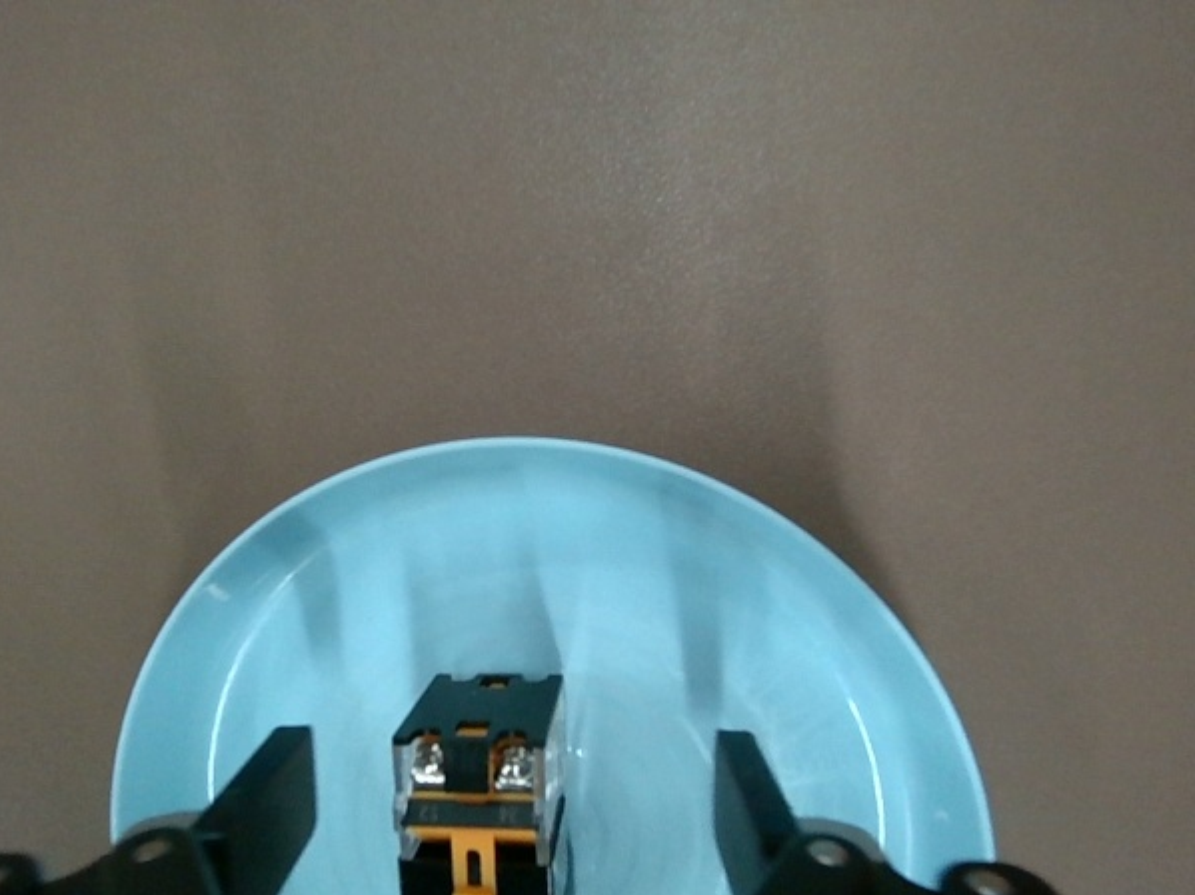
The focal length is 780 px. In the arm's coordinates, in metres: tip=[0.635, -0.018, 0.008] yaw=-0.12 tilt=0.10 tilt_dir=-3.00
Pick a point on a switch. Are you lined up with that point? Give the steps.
Switch: pixel (484, 806)
Going straight down, the gripper lands at: (513, 780)
Gap right in the image ~ -0.003 m
Gap up in the image ~ 0.005 m, ignoring height (the point only appears below the landing spot because of the viewpoint)
Image right, in the arm's axes = (cos(yaw), sin(yaw)) = (cos(-0.12), sin(-0.12)) = (0.993, -0.120)
Image up, in the arm's axes = (-sin(yaw), cos(yaw)) = (0.120, 0.993)
Move = gap right * image right + gap up * image up = -0.003 * (0.993, -0.120) + 0.005 * (0.120, 0.993) = (-0.002, 0.005) m
Goal = tip + move = (0.635, -0.018) + (-0.002, 0.005) = (0.633, -0.013) m
Distance to move = sqrt((-0.002)**2 + 0.005**2) = 0.005 m
Lined up (within 0.02 m)? 0.005 < 0.02, so yes
